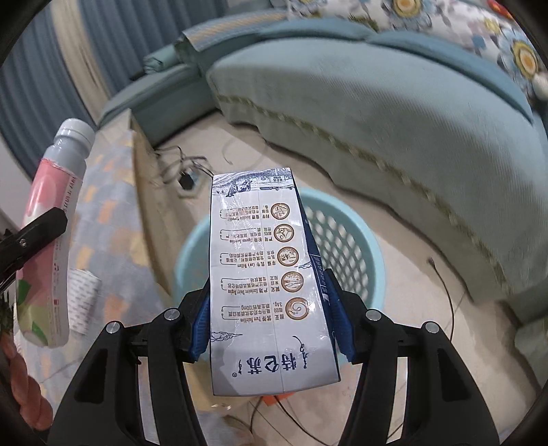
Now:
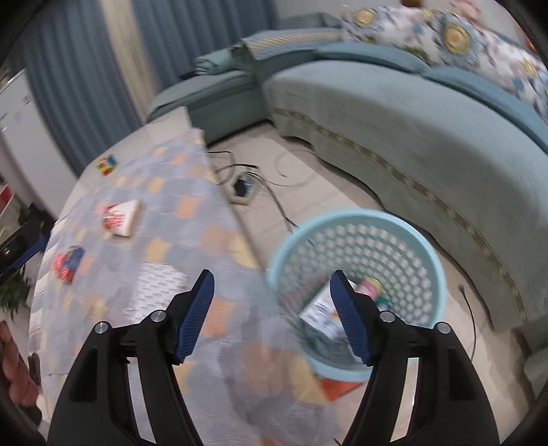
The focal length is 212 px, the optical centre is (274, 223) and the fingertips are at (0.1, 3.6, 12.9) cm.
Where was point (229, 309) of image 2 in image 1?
[124, 309]
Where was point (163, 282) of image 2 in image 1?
[81, 287]
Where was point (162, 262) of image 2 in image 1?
[86, 268]
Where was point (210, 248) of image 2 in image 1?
[116, 251]
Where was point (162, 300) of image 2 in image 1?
[82, 303]
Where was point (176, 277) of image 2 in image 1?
[91, 281]
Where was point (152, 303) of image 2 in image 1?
[75, 306]
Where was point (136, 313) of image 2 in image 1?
[65, 317]
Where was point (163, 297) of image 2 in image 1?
[82, 300]
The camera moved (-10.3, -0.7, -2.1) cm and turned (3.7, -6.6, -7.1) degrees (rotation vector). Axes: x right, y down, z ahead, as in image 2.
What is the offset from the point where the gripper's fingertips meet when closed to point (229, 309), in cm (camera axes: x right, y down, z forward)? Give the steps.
Same point in image 1: (124, 309)
Lens distortion: too large to triangulate
Depth ≈ 20.4 cm
Right of the camera ≈ -4.7 cm
Down from the camera ≈ 9.0 cm
From the fingertips = (right, down, depth) - fingertips = (-4.7, 9.0, 20.4) - (0.1, 3.6, 12.9) = (-4.8, 5.4, 7.5) cm
Would the fingertips close on that exact spot? no
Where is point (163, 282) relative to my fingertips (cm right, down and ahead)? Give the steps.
Same point in image 1: (81, 287)
Lens distortion: too large to triangulate
Depth ≈ 22.5 cm
Right of the camera ≈ -13.6 cm
Down from the camera ≈ 7.2 cm
From the fingertips = (right, down, depth) - fingertips = (-13.6, 7.2, 22.5) - (0.1, 3.6, 12.9) = (-13.7, 3.6, 9.6) cm
Would the fingertips close on that exact spot? no
